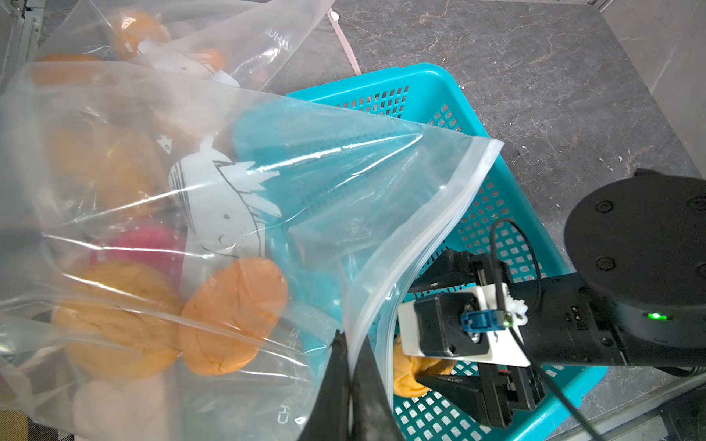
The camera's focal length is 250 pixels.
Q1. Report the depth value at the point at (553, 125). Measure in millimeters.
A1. about 459 millimeters

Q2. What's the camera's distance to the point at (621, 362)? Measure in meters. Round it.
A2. about 0.13 meters

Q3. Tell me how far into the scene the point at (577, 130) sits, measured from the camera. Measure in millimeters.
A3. about 466 millimeters

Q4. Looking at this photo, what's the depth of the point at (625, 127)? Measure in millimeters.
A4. about 491 millimeters

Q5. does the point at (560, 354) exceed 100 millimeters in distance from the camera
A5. yes

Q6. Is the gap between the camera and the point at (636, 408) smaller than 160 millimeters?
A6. no

